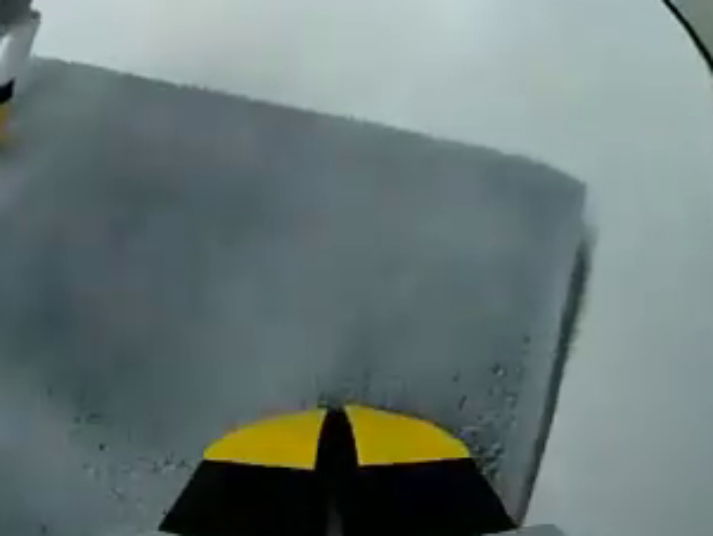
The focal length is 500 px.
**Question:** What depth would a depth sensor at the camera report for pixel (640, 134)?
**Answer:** ~204 mm

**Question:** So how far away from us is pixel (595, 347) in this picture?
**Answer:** ~140 mm

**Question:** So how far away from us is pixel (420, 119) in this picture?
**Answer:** ~209 mm

